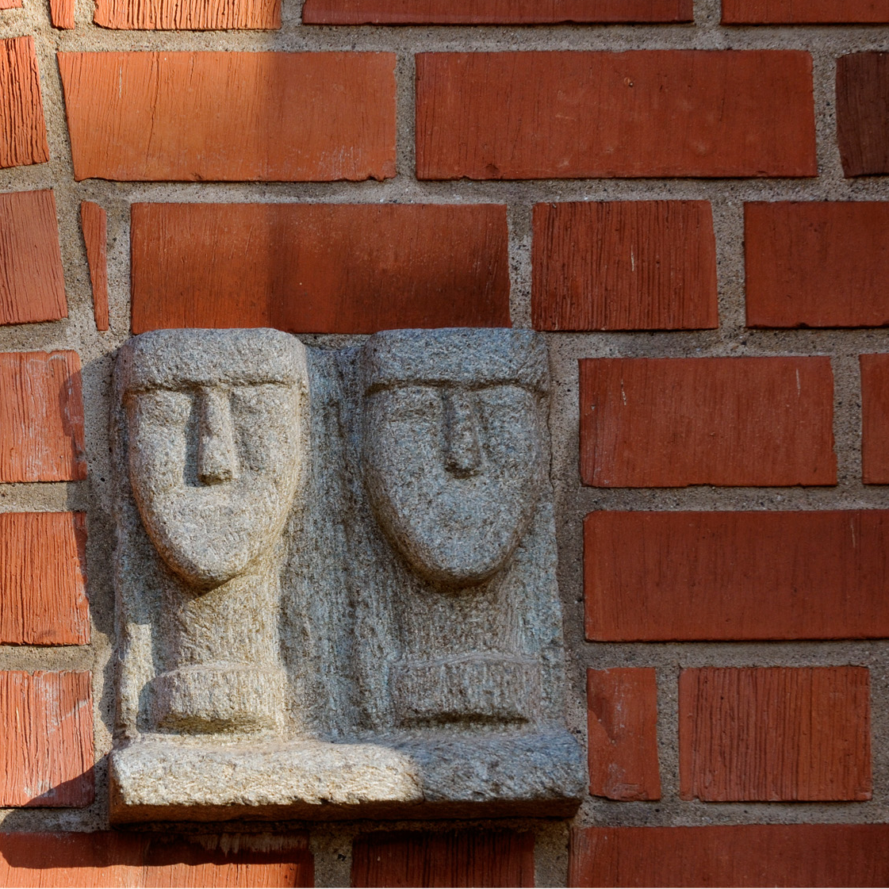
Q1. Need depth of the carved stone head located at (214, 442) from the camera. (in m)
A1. Depth: 1.349 meters.

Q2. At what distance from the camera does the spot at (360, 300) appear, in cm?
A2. I'd say 139.4 centimeters.

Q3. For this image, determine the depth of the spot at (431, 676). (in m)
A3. Roughly 1.346 meters.

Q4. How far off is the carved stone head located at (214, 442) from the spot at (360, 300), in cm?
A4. roughly 14.2 centimeters

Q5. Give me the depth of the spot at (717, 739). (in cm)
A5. That's 135.8 centimeters.

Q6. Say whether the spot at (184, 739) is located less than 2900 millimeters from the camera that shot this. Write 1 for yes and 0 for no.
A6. 1

